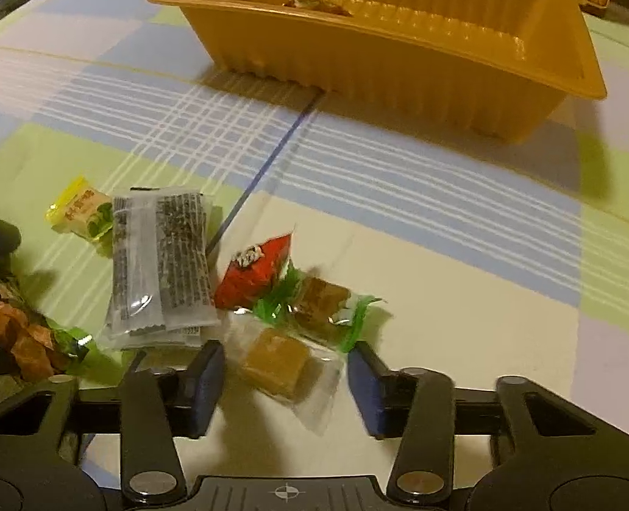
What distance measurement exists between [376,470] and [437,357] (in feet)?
0.169

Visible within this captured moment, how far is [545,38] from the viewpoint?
11.19 inches

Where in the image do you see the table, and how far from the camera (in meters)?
[469, 217], 0.219 meters

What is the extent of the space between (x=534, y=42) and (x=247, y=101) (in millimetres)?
233

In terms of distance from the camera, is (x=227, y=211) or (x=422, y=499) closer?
(x=422, y=499)

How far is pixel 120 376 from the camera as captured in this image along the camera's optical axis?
16.6 centimetres

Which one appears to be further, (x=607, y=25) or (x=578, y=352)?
(x=607, y=25)

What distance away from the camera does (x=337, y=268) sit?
0.199 meters

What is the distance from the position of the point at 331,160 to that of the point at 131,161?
0.365 feet

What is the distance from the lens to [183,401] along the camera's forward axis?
0.094 m

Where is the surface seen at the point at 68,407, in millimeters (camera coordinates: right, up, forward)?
(-48, -30, 77)

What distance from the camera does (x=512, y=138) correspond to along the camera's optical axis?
0.248 metres

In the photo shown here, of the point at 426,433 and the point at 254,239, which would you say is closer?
the point at 426,433

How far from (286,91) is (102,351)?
193mm

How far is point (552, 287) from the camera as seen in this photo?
19.5cm

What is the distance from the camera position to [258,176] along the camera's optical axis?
23.3 cm

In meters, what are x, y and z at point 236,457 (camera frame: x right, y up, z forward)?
(-0.027, -0.072, 0.150)

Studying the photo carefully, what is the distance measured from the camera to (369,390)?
111 mm
